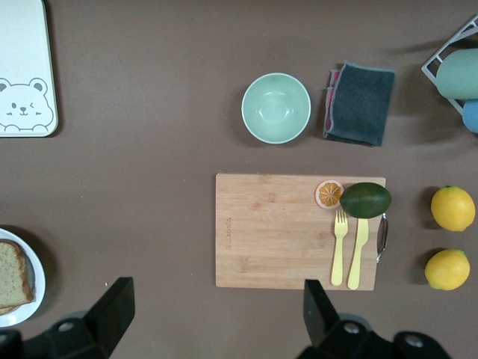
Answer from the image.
From where the picture was taken, the orange slice is about 0.557 metres away.
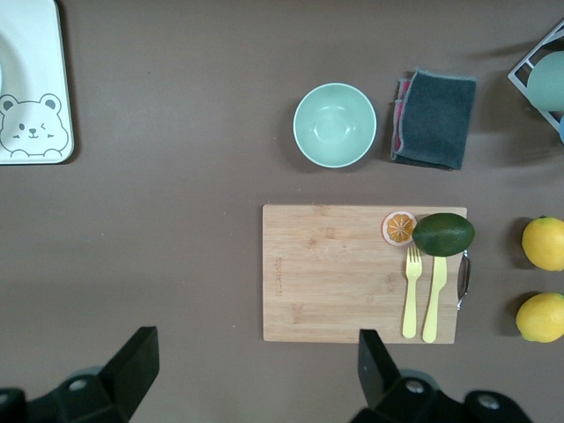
From where the picture was taken, the wooden cutting board is about 0.571 metres away.
